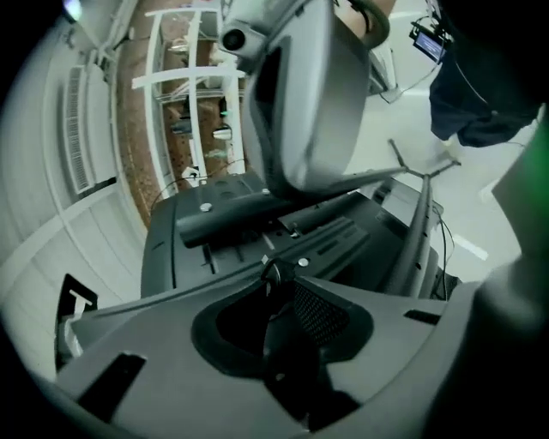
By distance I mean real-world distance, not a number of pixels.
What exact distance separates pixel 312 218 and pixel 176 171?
200.5 centimetres

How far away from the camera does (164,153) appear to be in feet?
4.097

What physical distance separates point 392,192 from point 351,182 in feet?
1.678

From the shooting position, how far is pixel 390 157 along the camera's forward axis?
89.6 centimetres

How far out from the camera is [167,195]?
107.4 cm

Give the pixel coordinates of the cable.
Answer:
(272, 266)

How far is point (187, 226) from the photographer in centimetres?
13.8

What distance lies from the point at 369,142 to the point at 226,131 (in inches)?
58.41

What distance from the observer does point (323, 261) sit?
0.150 meters

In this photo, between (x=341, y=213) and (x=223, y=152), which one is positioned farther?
(x=223, y=152)

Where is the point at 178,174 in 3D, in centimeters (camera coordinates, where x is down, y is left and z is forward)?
(-59.3, 137.6, 151.6)

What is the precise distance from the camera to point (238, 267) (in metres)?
0.138

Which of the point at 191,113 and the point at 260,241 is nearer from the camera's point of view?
the point at 260,241

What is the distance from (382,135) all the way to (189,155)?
2.263 meters

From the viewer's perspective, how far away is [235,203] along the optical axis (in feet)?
0.562

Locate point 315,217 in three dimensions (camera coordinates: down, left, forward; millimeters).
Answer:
(1, -86, 287)

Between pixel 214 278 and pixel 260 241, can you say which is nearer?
pixel 214 278

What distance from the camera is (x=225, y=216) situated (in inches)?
6.32
